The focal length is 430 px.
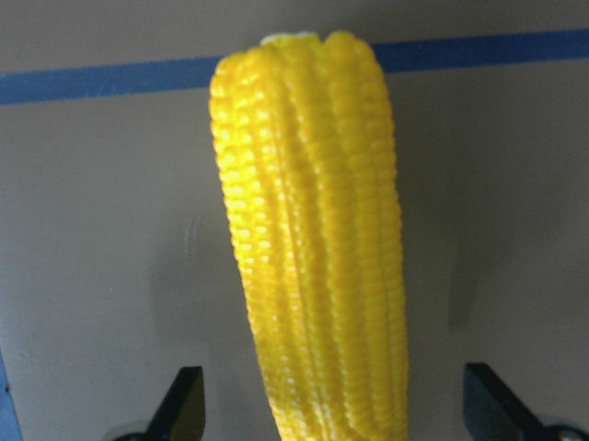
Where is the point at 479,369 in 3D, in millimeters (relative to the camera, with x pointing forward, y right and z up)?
(136, 58, -48)

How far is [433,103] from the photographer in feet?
0.481

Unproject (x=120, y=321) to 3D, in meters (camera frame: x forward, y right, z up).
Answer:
(0.157, -0.066, -0.038)

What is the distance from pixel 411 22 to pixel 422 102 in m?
0.026

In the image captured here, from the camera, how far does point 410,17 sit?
0.140m

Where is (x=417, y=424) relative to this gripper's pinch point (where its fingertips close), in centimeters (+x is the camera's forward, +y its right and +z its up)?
(1.3, 3.7, -2.5)

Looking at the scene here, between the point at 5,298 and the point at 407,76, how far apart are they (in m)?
0.162

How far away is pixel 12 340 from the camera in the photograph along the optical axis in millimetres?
157

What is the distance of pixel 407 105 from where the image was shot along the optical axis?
146 mm

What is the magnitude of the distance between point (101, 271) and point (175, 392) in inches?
2.19

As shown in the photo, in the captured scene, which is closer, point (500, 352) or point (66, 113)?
point (66, 113)

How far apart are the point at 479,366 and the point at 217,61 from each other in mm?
131

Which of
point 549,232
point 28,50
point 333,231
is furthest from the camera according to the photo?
point 549,232

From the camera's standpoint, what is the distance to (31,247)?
5.90 inches

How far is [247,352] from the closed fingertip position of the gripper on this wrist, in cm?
3.2

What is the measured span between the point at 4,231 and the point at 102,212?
0.035m

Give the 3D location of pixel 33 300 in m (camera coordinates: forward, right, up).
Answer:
(0.154, -0.096, -0.030)

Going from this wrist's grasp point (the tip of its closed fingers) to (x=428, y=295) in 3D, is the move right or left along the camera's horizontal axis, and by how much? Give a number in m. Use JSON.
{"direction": "right", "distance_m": 0.037}

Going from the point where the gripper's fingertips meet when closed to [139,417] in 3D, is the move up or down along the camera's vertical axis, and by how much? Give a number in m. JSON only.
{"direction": "down", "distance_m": 0.019}

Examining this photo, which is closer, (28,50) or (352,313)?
(352,313)

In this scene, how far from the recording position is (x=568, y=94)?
148 mm

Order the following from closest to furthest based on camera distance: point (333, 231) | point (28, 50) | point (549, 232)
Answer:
point (333, 231) → point (28, 50) → point (549, 232)

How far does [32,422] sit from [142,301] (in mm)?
67

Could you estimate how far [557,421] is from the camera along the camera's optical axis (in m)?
0.176

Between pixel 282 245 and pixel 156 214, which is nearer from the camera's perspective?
pixel 282 245

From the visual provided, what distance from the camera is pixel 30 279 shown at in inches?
5.99

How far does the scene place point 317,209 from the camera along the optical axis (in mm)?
107
